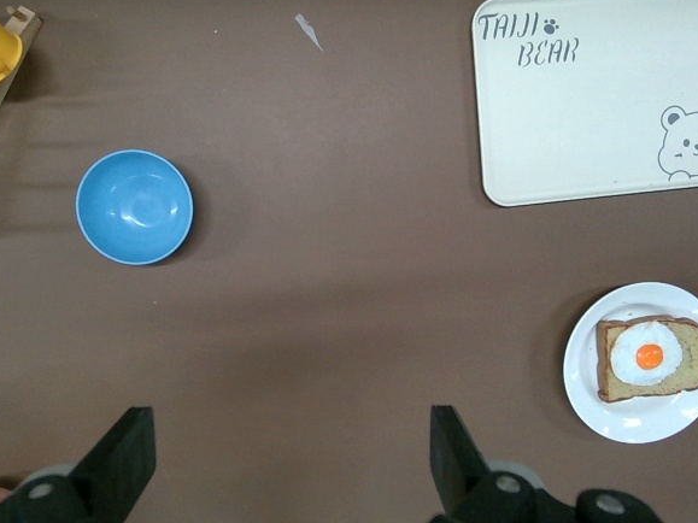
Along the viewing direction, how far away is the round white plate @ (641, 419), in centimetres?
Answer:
63.1 cm
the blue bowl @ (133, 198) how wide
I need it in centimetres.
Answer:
13.3 cm
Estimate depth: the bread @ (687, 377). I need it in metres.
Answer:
0.613 m
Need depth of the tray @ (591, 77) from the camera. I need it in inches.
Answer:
23.8 in
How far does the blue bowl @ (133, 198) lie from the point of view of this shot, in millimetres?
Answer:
574 mm
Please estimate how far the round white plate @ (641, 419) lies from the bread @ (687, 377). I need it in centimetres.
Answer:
8.1 cm
